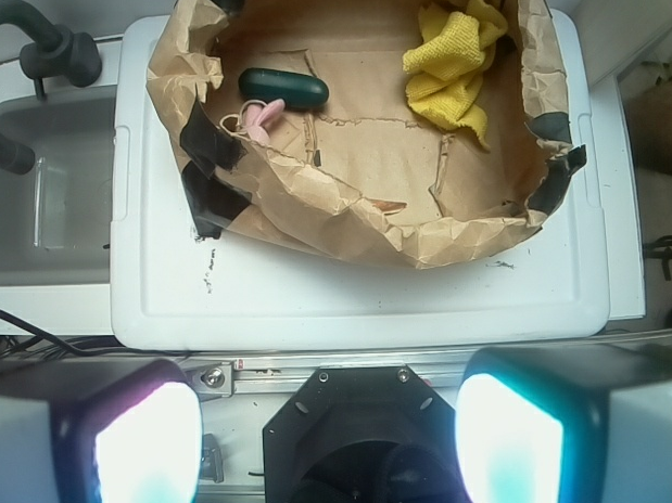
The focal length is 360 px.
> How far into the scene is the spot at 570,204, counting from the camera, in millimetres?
294 mm or so.
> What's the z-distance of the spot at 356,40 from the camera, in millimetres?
293 mm from the camera.
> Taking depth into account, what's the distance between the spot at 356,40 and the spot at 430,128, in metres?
approx 0.096 m
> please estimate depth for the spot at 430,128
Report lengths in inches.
The depth is 11.4 in.
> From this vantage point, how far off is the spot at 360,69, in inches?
Looks like 11.6 in.
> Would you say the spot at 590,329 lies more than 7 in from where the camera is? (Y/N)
Y
